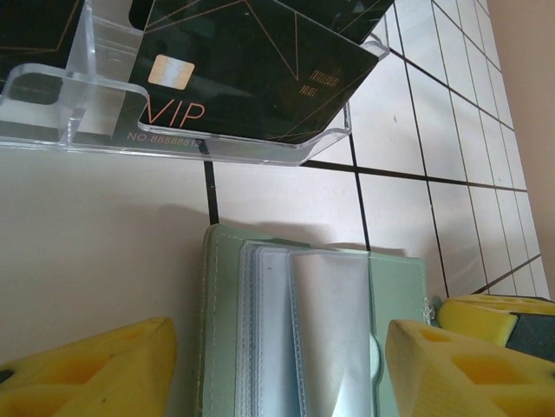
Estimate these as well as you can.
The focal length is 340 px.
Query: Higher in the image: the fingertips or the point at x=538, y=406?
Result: The fingertips.
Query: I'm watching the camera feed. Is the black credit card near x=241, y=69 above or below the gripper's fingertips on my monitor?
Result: Above.
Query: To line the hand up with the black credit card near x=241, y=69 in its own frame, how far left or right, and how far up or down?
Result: Left 0.5 inches, up 2.5 inches.
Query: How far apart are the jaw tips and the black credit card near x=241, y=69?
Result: 3.0 inches.
